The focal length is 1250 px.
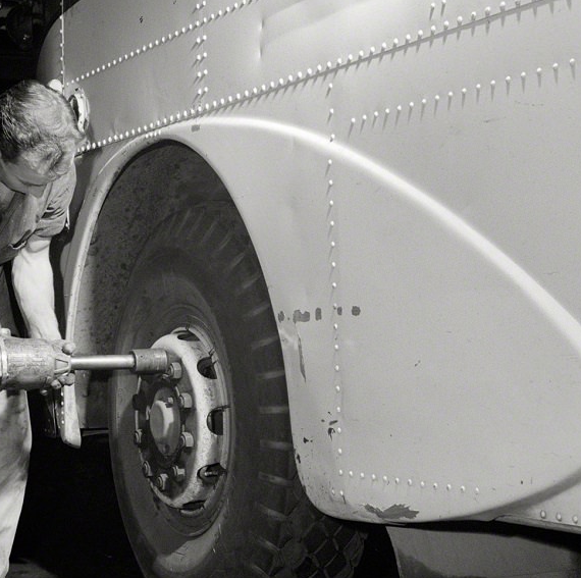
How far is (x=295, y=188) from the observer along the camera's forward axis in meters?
2.83

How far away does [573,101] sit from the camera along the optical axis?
7.03 feet

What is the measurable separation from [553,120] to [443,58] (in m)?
0.33

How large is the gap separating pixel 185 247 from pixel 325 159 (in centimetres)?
83

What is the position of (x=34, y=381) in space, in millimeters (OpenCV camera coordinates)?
(-715, 260, 3454)

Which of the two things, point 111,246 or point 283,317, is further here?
point 111,246

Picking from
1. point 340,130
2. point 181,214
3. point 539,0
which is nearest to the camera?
point 539,0

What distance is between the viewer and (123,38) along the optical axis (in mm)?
3666

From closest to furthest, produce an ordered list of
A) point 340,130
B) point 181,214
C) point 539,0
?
point 539,0
point 340,130
point 181,214

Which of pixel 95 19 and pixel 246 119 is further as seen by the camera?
pixel 95 19

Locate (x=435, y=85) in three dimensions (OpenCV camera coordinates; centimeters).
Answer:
(28, -40, 245)

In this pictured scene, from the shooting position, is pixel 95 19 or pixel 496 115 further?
pixel 95 19

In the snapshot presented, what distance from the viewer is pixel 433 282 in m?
2.45

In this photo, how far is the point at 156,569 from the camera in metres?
3.59

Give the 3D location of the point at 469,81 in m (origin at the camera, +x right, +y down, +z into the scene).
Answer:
(0.34, -0.39, 2.36)

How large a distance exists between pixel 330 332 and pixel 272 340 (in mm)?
362

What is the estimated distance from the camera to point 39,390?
3.81 meters

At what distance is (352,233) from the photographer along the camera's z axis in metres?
2.66

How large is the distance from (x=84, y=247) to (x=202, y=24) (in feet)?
3.00

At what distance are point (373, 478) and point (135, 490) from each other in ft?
4.09

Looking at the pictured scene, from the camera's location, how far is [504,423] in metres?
2.32

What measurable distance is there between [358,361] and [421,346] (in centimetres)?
22

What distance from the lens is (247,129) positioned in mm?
2999
